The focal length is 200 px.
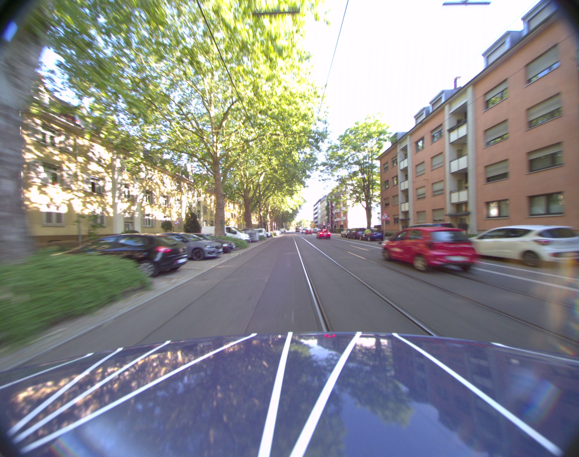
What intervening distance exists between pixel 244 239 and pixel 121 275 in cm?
1441

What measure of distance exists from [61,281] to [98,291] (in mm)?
621

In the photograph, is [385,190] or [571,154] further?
[385,190]

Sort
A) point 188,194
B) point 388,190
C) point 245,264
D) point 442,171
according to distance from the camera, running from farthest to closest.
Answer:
point 188,194 → point 388,190 → point 442,171 → point 245,264

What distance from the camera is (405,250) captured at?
291 inches

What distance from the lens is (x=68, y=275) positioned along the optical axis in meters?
4.01

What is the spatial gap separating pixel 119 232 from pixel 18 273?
815 inches

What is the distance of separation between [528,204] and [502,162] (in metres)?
3.53

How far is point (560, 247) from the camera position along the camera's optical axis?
694 centimetres

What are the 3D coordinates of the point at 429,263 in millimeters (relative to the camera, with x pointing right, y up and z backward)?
(4303, -1005, -6298)

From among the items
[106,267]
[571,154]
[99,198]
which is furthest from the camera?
[99,198]

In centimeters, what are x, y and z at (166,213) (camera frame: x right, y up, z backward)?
(-1766, 249, -2894)

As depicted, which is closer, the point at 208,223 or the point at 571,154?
the point at 571,154

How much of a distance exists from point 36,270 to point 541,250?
14.3m

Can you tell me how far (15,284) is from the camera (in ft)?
11.3

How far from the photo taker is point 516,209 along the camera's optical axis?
46.1ft

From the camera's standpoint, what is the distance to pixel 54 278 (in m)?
3.84

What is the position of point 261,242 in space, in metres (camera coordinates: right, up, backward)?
(-3.87, -1.49, -26.74)

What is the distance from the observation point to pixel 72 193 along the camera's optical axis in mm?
16493

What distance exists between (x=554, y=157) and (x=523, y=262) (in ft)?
33.1

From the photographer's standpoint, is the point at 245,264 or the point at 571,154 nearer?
the point at 245,264

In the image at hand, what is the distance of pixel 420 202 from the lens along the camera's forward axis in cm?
2442

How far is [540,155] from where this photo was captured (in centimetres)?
1277
